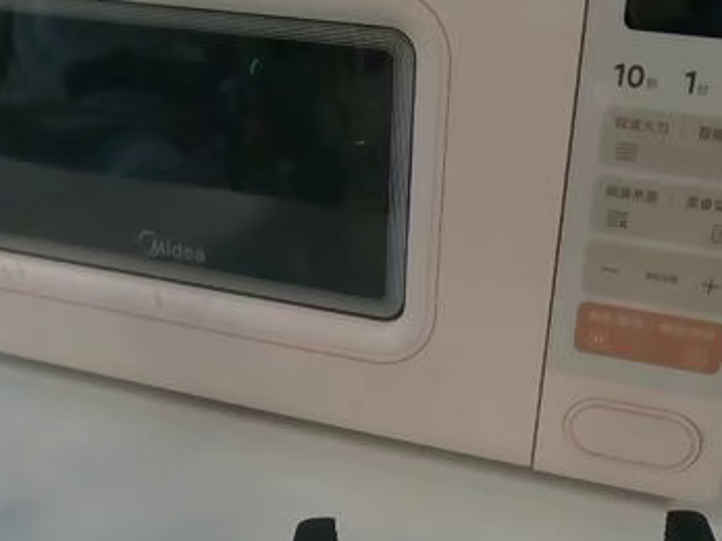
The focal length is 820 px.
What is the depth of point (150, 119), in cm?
36.1
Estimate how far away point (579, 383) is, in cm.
34.7
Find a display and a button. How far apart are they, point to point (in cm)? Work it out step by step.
Display: at (693, 1), depth ≈ 28.3 cm
Button: at (652, 438), depth ≈ 34.7 cm
Gap in the image plane ≈ 16.4 cm
Depth gap = 34.7 - 28.3 = 6.4 cm
Distance = sqrt(gap in the image plane^2 + depth gap^2) = sqrt(16.4^2 + 6.4^2) = 17.6 cm
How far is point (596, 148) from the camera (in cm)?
31.0
